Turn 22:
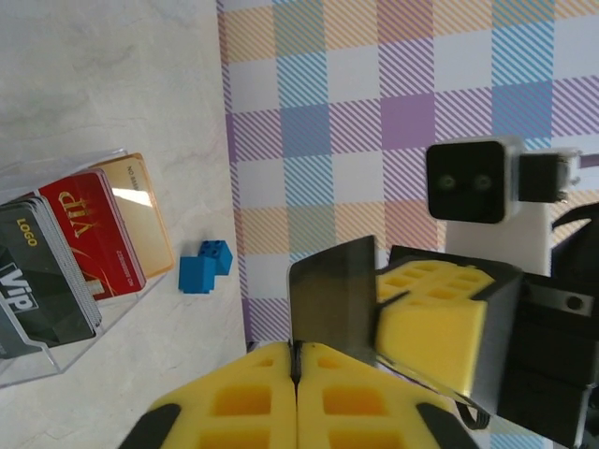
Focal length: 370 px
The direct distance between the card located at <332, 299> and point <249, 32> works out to 657 millimetres.
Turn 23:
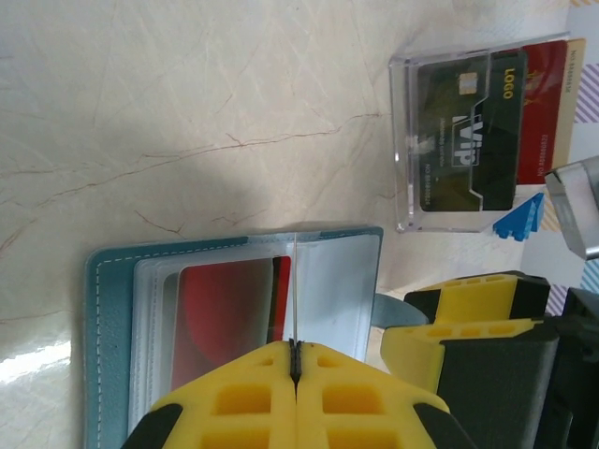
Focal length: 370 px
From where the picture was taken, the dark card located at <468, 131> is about 211 millimetres away.
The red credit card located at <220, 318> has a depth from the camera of 131 millimetres.
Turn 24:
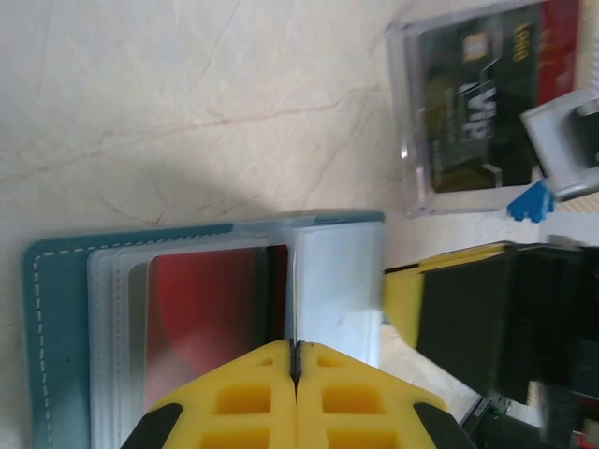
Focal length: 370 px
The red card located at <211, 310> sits 116 millimetres from the camera.
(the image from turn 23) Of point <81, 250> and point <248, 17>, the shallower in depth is point <81, 250>.
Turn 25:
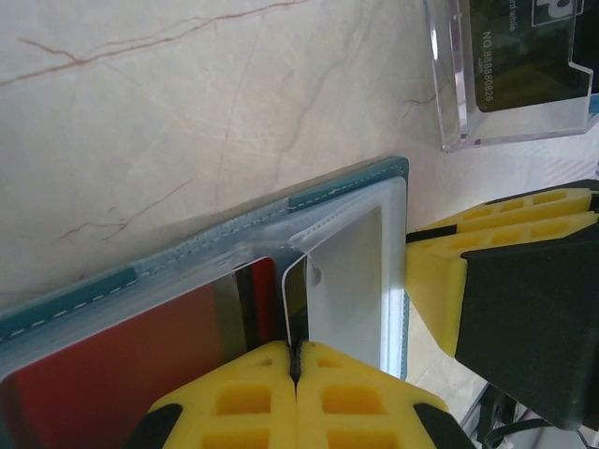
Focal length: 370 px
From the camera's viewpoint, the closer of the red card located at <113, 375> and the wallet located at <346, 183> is the red card.
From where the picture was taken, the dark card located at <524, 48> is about 134 millimetres away.
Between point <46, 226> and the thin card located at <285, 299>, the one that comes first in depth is point <46, 226>.
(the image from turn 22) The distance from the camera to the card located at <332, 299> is 111 millimetres.
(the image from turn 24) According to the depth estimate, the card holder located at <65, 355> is 90 millimetres from the camera.
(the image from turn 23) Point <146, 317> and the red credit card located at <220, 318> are 27 millimetres apart.
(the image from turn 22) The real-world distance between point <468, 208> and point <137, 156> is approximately 205 millimetres.
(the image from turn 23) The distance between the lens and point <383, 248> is 230 millimetres.
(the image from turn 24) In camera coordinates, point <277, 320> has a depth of 137 millimetres.
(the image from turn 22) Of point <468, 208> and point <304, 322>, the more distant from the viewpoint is point <468, 208>.
